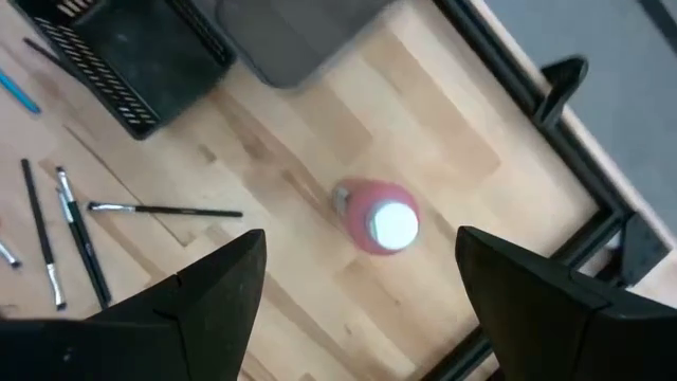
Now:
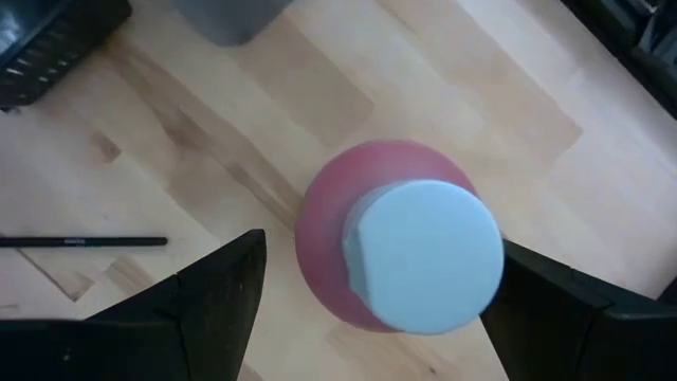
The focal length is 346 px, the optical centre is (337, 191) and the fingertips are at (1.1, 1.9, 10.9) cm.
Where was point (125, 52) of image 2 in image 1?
[222, 96]
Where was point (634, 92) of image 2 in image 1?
[535, 142]
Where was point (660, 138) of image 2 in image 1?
[550, 171]
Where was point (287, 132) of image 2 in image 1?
[320, 154]
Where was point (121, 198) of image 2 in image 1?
[215, 187]
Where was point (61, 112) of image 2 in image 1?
[181, 131]
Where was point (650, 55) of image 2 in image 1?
[541, 123]
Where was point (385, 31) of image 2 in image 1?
[384, 93]
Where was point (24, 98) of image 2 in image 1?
[161, 123]
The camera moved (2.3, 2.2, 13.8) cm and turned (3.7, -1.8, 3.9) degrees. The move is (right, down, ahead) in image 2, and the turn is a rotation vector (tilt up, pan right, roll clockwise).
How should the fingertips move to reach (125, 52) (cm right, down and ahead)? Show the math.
Match in image 1: (222, 96)
Lens distortion: small
Corrected for the turn = (222, 96) rotated by (-3.7, 1.8, -3.9) degrees = (230, 128)
Disparity in x = 230 - 125 = 105 px
Pixels from centre = 230 - 337 = -107 px
Depth = (focal length × move right - pixels from centre × move ahead) / disparity = (346 × 2.3 - (-107) × 13.8) / 105 = (795.8 - (-1476.6)) / 105 = 2272.4 / 105 = 21.6 cm
Right of the camera ≈ -13.4 cm
Down from the camera ≈ -8.8 cm
From the fingertips = (right, down, depth) - fingertips = (-13.4, -8.8, 21.6) - (1.1, 1.9, 10.9) = (-14.5, -10.7, 10.7) cm
Between the fingers? no
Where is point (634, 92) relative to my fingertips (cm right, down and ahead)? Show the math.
Match in image 1: (535, 142)
Lens distortion: small
Corrected for the turn = (535, 142) rotated by (-3.7, 1.8, -3.9) degrees = (545, 150)
Disparity in x = 545 - 634 = -89 px
Pixels from centre = 545 - 337 = 208 px
Depth = (focal length × move right - pixels from centre × move ahead) / disparity = (346 × 2.3 - 208 × 13.8) / (-89) = (795.8 - 2870.4) / (-89) = -2074.6 / (-89) = 23.3 cm
Right of the camera ≈ 20.3 cm
Down from the camera ≈ -6.7 cm
From the fingertips = (right, down, depth) - fingertips = (20.3, -6.7, 23.3) - (1.1, 1.9, 10.9) = (19.2, -8.6, 12.4) cm
Between the fingers? no
